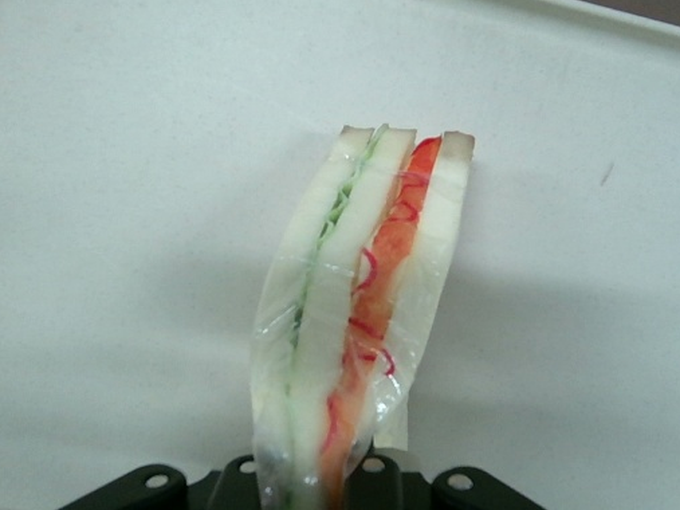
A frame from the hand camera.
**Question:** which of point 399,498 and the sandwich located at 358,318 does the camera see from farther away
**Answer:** the sandwich located at 358,318

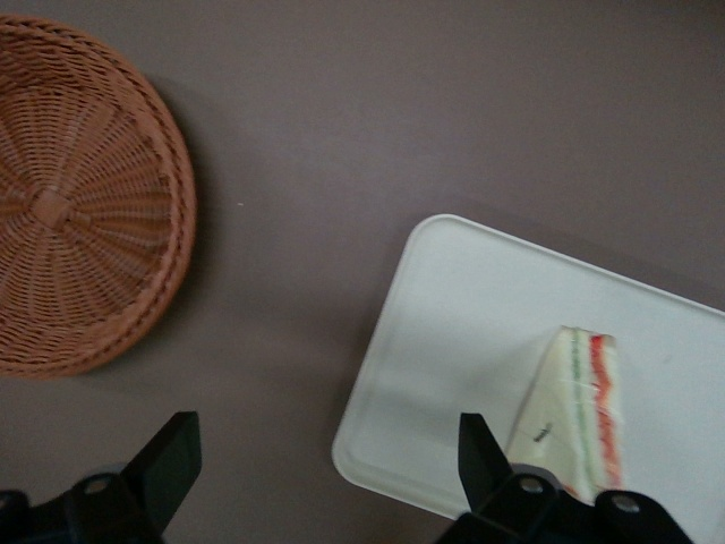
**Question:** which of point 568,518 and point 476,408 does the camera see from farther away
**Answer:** point 476,408

